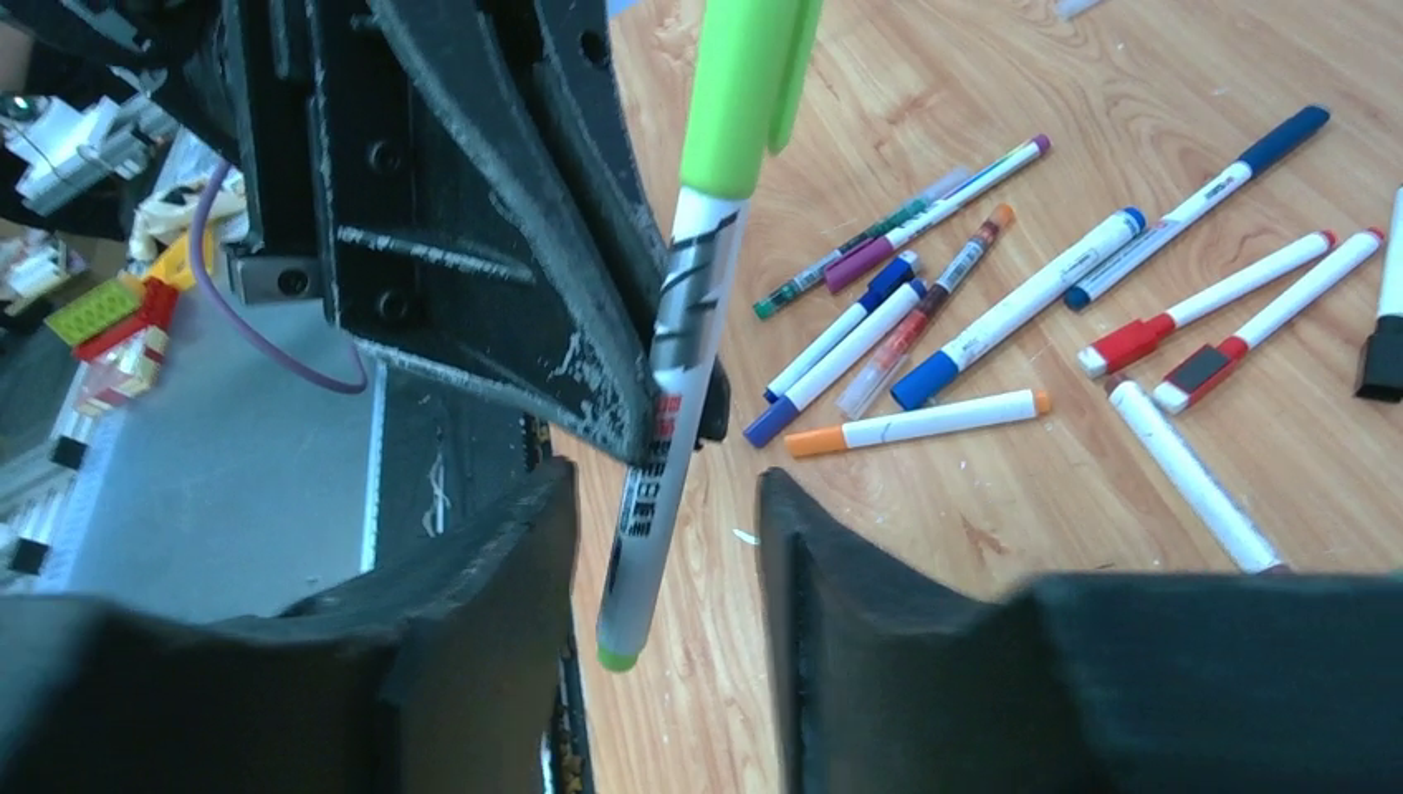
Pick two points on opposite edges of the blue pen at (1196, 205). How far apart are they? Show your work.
Real size ≈ 14.3 cm
Opposite edges: (1066, 304), (1323, 109)
Apparent size = √((1323 − 1066)² + (304 − 109)²) = 323 px
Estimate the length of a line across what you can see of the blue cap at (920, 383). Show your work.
Real size ≈ 3.2 cm
Opposite edges: (899, 402), (951, 359)
Apparent size = √((951 − 899)² + (402 − 359)²) = 67 px
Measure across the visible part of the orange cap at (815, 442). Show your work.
Real size ≈ 2.8 cm
Opposite edges: (788, 448), (843, 437)
Apparent size = √((843 − 788)² + (448 − 437)²) = 56 px
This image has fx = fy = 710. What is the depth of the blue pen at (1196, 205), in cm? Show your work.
Depth = focal length × real size / apparent size = 710 × 14.3 / 323 = 31.4 cm
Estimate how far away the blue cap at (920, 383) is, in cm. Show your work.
Depth = focal length × real size / apparent size = 710 × 3.2 / 67 = 33.9 cm
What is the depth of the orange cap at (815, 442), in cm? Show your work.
Depth = focal length × real size / apparent size = 710 × 2.8 / 56 = 35.5 cm
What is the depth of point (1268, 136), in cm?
32.7
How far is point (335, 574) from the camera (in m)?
0.46
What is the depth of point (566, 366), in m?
0.12
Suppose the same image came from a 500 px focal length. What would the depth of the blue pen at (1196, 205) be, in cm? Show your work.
Depth = focal length × real size / apparent size = 500 × 14.3 / 323 = 22.1 cm
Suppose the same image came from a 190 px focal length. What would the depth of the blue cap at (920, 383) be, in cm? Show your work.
Depth = focal length × real size / apparent size = 190 × 3.2 / 67 = 9.1 cm
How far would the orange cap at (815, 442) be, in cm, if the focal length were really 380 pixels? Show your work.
Depth = focal length × real size / apparent size = 380 × 2.8 / 56 = 19.0 cm
